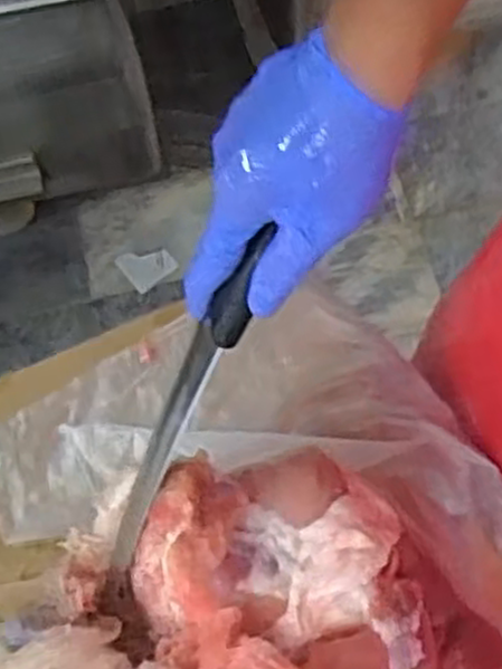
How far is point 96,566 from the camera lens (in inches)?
20.43

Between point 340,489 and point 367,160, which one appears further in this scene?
point 340,489

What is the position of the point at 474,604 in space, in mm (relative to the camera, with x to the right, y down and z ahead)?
(155, 185, 615)

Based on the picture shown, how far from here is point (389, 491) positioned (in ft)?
2.045

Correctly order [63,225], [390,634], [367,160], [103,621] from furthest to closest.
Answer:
[63,225] > [103,621] > [390,634] > [367,160]

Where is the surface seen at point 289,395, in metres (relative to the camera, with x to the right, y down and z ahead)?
(0.028, 0.043, 0.632)

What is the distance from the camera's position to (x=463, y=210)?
147.8 cm

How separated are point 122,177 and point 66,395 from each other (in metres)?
0.715

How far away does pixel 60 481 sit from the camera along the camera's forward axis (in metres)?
0.625

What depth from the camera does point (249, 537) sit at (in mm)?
472

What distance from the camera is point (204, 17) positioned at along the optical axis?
1.603 metres

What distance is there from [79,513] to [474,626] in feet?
0.928

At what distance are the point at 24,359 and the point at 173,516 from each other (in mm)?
1163

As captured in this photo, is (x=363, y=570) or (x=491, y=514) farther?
(x=491, y=514)

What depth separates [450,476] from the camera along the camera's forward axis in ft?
2.089

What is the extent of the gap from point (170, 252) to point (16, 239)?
27.3cm

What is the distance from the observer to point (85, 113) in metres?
1.132

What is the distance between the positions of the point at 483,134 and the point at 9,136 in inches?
36.59

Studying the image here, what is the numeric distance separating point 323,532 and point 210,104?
1.249 metres

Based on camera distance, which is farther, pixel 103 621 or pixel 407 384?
pixel 407 384

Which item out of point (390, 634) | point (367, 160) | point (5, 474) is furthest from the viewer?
point (5, 474)

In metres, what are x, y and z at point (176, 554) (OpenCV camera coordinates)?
(-0.038, 0.111, 0.453)

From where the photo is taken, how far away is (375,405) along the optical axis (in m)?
0.639
